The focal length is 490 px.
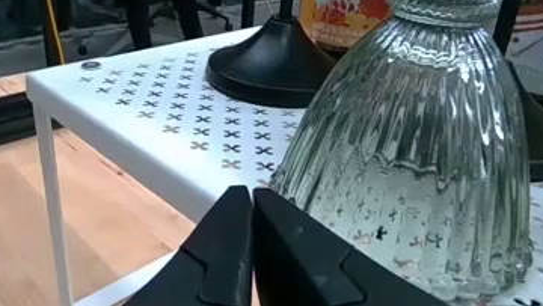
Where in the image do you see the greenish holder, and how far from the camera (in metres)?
(429, 151), 0.113 metres

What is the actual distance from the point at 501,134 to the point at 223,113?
0.108 m

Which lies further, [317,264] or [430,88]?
[430,88]

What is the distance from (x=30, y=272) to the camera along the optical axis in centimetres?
31.7

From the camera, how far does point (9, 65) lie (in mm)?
3019

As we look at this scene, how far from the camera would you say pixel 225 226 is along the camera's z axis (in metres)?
0.083

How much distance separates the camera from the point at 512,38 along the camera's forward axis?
0.197 meters

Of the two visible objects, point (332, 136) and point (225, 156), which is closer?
point (332, 136)

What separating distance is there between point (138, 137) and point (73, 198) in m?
0.257

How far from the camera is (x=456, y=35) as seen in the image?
11.9 cm

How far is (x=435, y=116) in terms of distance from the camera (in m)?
0.114

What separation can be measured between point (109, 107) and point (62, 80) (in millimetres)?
39

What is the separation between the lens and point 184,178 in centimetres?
15.1

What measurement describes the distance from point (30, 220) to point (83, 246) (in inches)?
2.20

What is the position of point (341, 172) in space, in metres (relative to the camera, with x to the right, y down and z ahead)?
(0.017, 0.005, 0.124)

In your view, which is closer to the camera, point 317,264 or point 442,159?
point 317,264

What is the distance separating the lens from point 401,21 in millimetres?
125

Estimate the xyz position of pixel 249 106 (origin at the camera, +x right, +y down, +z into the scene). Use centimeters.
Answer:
(-1.0, -2.0, 20.4)
